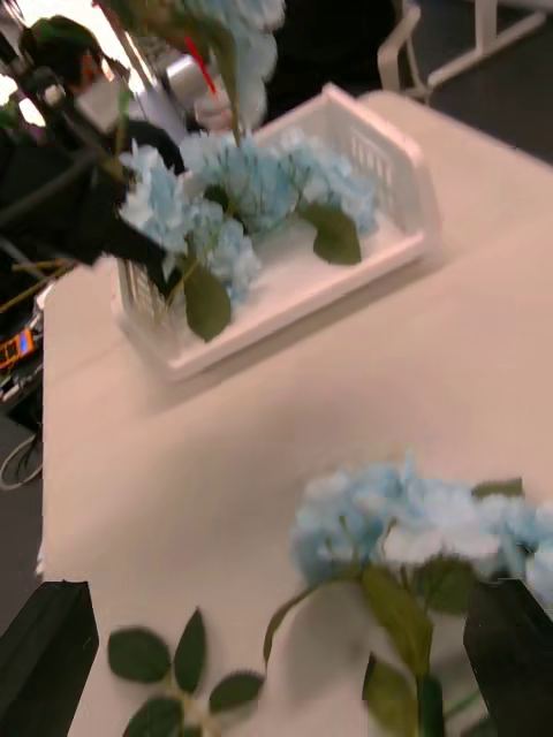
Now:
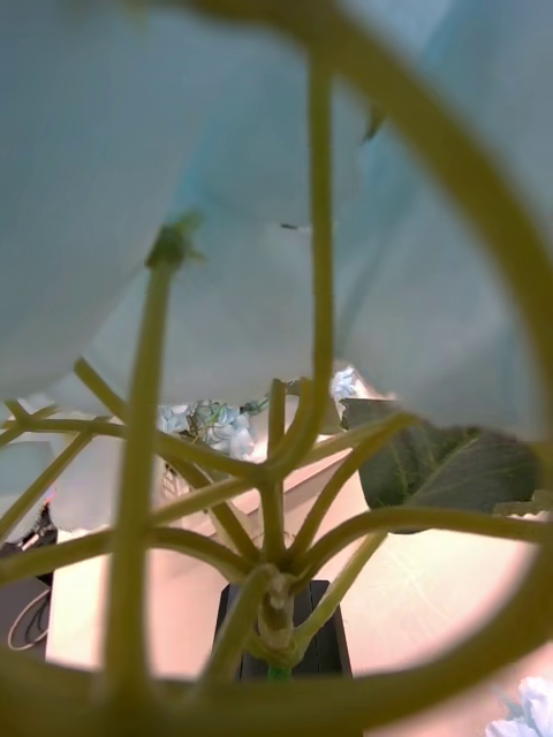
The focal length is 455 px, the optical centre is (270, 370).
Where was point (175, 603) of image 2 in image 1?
[176, 429]
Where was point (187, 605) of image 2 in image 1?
[188, 429]
